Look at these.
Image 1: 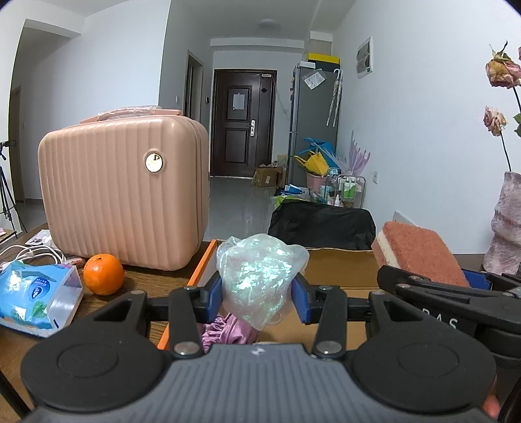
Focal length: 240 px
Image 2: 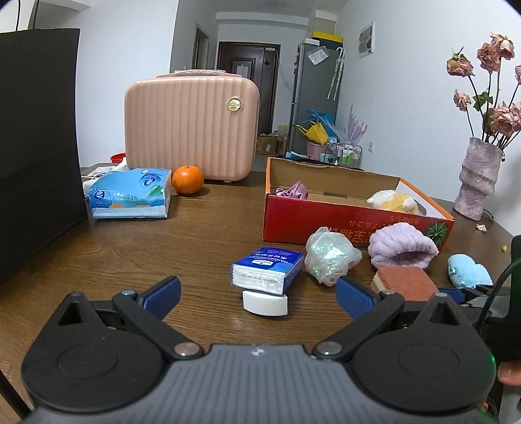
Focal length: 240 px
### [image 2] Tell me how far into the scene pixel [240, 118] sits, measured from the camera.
47 centimetres.

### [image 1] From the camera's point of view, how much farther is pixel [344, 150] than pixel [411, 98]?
130 centimetres.

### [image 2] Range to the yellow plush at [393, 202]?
35 centimetres.

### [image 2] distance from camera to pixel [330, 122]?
237 centimetres.

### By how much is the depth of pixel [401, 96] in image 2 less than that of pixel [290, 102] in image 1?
283 centimetres.

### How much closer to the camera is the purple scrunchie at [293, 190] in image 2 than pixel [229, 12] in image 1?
208 centimetres.

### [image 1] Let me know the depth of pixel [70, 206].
31 centimetres.

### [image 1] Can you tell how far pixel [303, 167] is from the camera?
275 centimetres.

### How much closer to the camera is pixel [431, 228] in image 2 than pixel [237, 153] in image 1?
420 centimetres.

